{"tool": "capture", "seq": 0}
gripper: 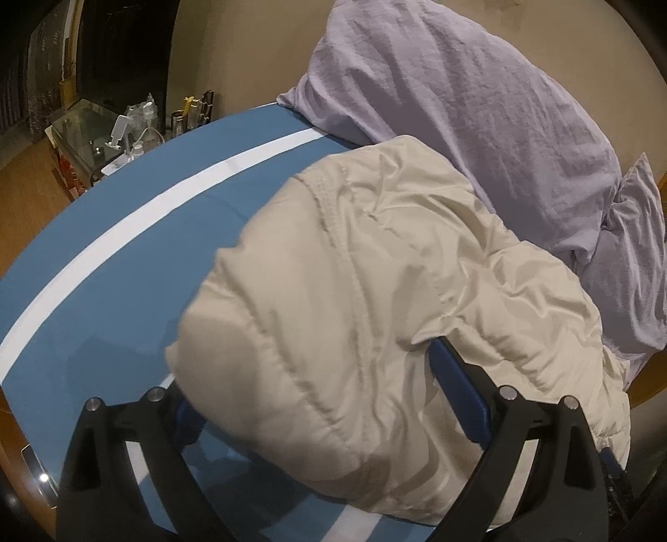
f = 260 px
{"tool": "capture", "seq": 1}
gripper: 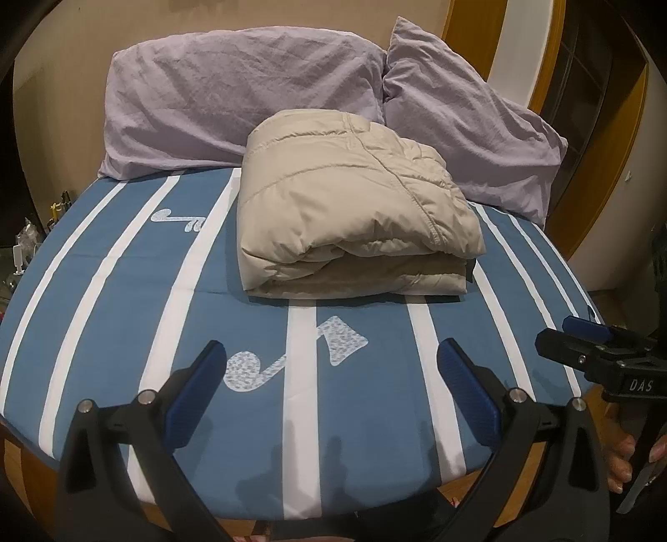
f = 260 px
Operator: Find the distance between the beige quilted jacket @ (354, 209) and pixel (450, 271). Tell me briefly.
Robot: ~14.7 centimetres
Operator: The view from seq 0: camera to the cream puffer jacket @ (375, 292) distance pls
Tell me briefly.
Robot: About 10.9 centimetres from the camera.
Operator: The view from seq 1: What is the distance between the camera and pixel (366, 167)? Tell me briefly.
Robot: Roughly 25.4 centimetres from the viewpoint.
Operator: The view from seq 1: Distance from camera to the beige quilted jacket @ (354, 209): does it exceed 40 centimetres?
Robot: no
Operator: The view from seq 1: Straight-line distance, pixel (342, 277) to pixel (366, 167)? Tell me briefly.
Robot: Around 11.9 centimetres.
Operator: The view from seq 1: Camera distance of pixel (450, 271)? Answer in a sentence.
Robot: I'd estimate 28.2 centimetres.
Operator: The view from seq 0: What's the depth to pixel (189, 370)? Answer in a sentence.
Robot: The depth is 6.5 centimetres.
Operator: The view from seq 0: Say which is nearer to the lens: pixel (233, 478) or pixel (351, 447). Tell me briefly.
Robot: Should be pixel (351, 447).
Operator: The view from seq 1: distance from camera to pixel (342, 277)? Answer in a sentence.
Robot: It's roughly 25.6 centimetres from the lens.
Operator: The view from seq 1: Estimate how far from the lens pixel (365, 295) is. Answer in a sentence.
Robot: The camera is 27.3 centimetres from pixel (365, 295).
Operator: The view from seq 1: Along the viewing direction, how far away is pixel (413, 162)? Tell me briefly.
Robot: 30.3 centimetres from the camera.
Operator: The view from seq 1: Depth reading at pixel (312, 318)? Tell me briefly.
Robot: 25.2 centimetres, roughly.
